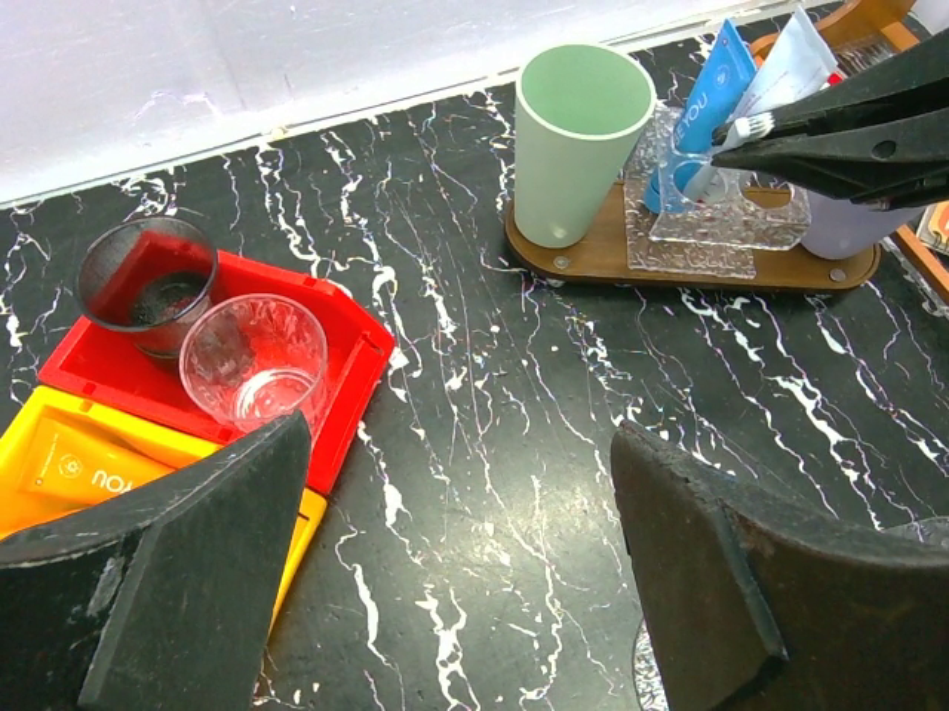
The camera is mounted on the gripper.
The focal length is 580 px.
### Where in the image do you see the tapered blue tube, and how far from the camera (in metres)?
[709, 97], 0.374 m

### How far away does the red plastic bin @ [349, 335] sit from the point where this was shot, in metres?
0.406

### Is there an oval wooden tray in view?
Yes

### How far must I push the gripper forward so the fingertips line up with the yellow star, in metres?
No yellow star in this image

